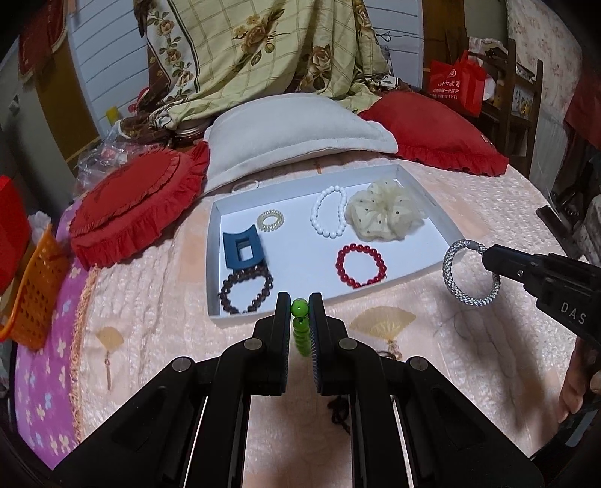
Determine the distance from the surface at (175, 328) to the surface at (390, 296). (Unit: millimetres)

271 mm

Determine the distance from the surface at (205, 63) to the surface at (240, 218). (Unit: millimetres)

780 mm

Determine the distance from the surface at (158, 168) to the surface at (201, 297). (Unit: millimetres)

281 mm

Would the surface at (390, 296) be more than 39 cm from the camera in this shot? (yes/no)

no

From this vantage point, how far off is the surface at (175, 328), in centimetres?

25.4 cm

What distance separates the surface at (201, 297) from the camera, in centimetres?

28.3 cm

